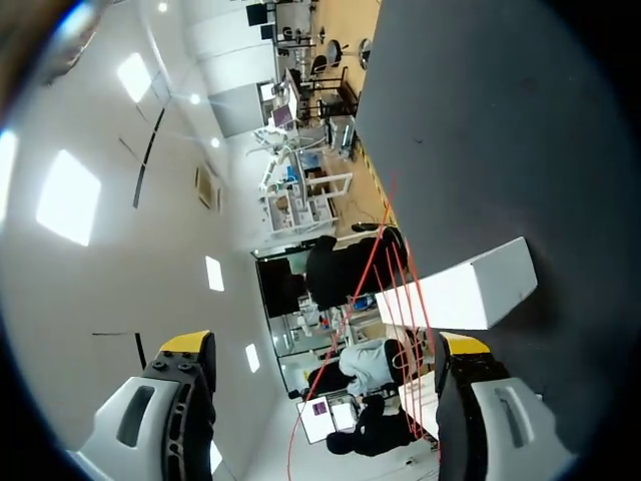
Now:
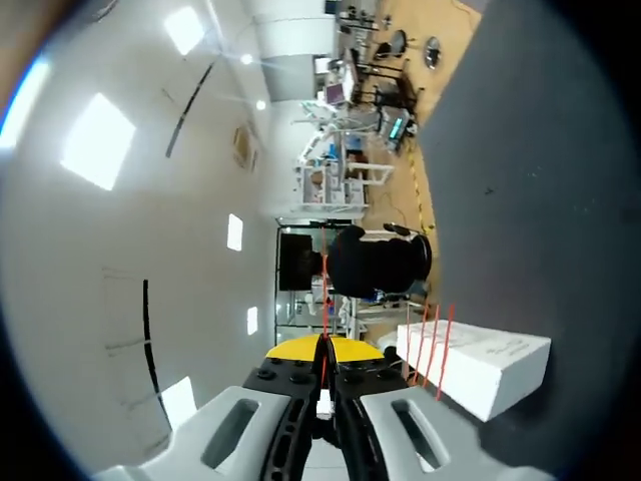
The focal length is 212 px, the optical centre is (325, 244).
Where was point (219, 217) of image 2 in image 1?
[196, 261]
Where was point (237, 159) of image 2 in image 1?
[202, 200]
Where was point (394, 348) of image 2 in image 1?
[393, 339]
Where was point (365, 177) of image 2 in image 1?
[327, 191]
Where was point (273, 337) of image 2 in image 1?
[278, 369]
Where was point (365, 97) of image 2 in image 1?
[311, 113]
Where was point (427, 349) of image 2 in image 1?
[403, 297]
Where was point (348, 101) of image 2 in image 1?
[295, 120]
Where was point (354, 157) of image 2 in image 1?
[313, 175]
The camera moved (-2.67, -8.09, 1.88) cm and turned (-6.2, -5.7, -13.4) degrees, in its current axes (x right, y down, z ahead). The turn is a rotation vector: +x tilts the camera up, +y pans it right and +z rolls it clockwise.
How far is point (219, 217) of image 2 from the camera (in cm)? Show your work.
Match in image 1: (196, 261)
Lens distortion: too large to triangulate
Estimated depth ≈ 300.1 cm
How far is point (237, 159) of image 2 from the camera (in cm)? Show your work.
Match in image 1: (202, 200)
Lens distortion: too large to triangulate
Estimated depth ≈ 345.0 cm
